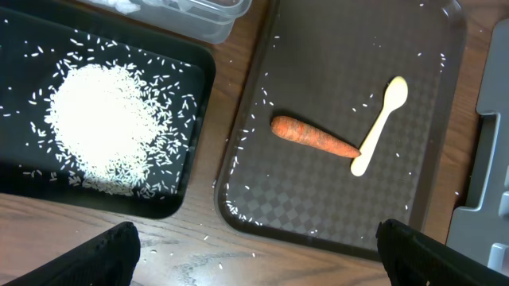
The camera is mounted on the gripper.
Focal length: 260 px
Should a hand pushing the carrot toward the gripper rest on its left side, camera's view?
No.
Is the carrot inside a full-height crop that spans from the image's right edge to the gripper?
Yes.
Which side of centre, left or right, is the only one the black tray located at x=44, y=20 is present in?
Left.
